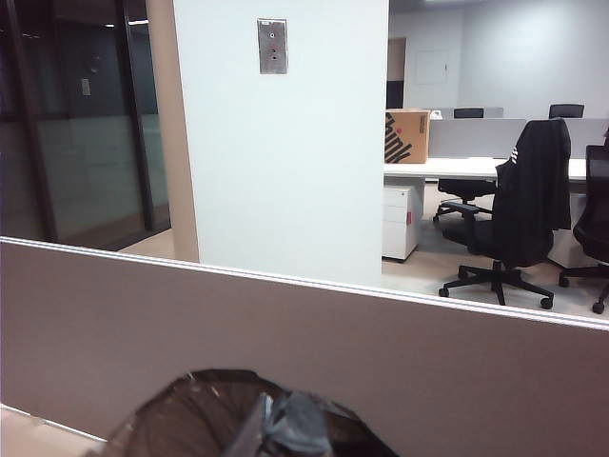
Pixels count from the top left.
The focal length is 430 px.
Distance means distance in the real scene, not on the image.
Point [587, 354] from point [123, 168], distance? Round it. 4.0 m
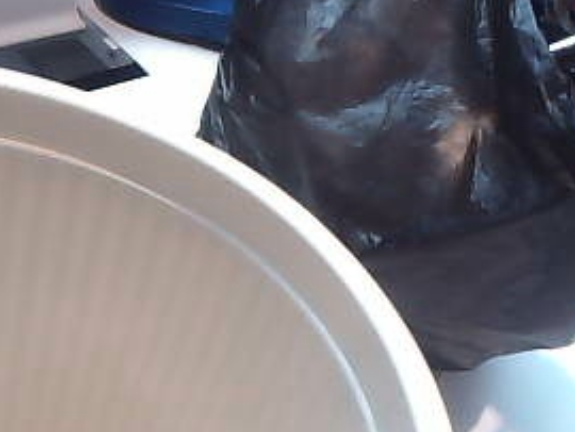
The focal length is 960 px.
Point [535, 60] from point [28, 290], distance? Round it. 0.2 m
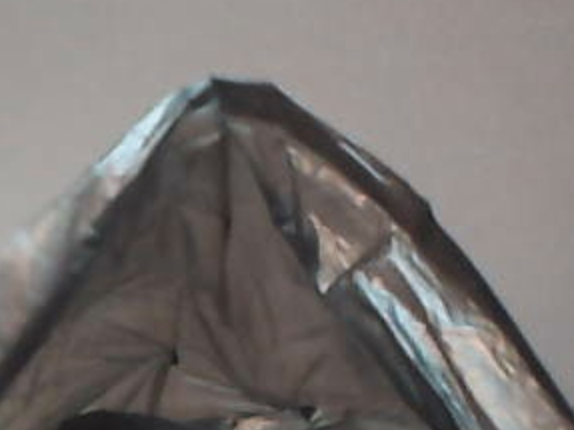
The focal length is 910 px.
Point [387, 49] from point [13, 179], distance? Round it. 0.2 m
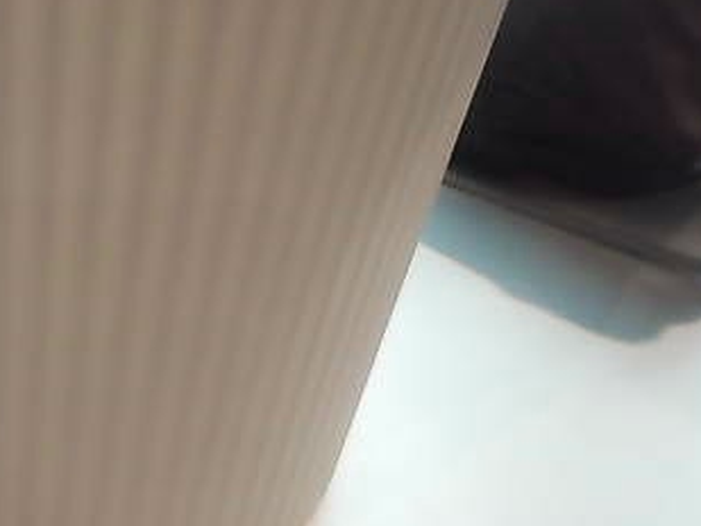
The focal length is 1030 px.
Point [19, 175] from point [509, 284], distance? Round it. 0.3 m
